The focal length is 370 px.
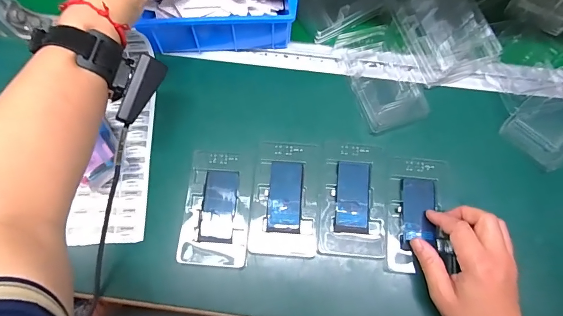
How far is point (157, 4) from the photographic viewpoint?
450mm

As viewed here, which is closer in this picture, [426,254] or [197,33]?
[426,254]

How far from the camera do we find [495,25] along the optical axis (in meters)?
0.472

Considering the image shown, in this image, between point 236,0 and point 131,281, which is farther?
point 236,0

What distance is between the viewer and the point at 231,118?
1.423 ft

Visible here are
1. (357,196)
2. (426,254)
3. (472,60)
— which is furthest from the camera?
(472,60)

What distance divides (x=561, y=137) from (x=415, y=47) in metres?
0.199

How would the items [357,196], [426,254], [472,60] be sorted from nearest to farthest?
[426,254], [357,196], [472,60]

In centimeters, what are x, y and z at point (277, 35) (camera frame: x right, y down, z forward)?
(-0.5, -15.2, 45.1)

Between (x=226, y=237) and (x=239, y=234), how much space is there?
1.3cm

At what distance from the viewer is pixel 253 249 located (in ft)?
1.288

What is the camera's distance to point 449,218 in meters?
0.367

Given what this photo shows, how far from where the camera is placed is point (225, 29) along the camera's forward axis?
1.427 ft

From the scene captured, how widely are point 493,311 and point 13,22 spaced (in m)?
0.624

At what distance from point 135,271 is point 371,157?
0.938ft

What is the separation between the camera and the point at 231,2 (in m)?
0.444

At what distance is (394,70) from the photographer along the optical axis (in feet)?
1.542

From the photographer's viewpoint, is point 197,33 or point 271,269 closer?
point 271,269

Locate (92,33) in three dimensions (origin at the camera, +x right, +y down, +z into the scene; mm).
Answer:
(-158, -104, 304)

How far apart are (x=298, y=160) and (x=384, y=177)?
99mm

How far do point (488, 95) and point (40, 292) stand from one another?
0.483 meters

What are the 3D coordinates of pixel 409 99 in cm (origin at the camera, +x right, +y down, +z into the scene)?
(15.4, -7.1, 44.1)

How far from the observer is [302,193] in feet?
1.345
